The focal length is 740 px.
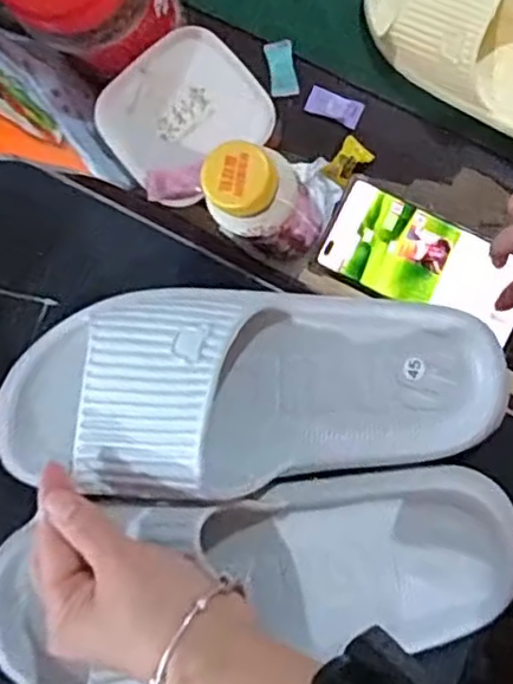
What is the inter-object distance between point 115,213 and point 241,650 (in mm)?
267

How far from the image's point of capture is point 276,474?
464 mm

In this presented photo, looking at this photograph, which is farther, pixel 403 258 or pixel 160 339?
pixel 403 258

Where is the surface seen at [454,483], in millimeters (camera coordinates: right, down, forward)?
(115, 78, 437)

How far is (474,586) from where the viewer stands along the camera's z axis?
0.439 m

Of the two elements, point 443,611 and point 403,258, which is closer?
point 443,611

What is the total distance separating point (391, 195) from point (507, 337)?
138 millimetres

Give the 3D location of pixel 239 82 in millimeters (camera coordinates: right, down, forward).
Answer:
(-13, -188, 518)

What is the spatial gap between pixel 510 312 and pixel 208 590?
284mm

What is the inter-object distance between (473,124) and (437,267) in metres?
0.117

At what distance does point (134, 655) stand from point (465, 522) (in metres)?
0.181

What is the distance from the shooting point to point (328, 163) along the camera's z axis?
0.564 metres

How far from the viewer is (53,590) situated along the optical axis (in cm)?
41.0

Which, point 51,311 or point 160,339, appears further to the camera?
point 51,311

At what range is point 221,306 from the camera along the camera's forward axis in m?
0.447

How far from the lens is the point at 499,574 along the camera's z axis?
0.434m

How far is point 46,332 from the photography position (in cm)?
49.1

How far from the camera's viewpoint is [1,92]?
0.451 meters

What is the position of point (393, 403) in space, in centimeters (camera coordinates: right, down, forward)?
(8.3, 3.4, 45.0)

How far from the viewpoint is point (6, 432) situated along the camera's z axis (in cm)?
49.2

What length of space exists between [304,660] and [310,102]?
38.5cm
